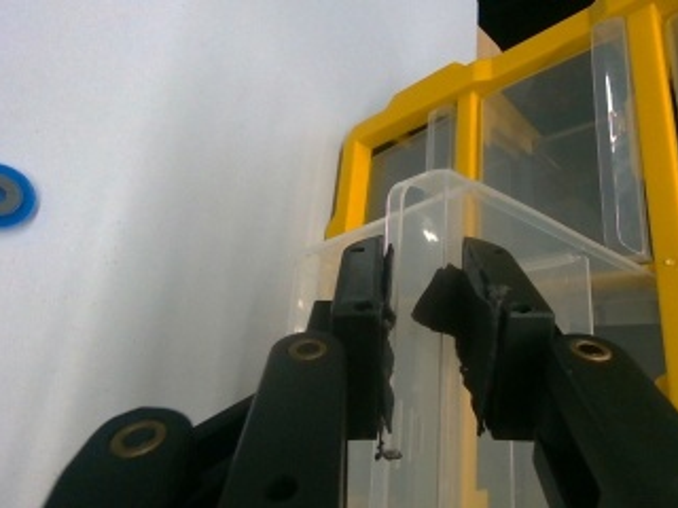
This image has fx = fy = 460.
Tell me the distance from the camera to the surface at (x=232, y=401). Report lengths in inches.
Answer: 10.4 in
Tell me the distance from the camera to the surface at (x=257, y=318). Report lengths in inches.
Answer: 11.2 in
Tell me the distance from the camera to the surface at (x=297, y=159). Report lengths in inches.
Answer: 12.7 in
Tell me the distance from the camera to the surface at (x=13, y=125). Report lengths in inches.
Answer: 8.8 in
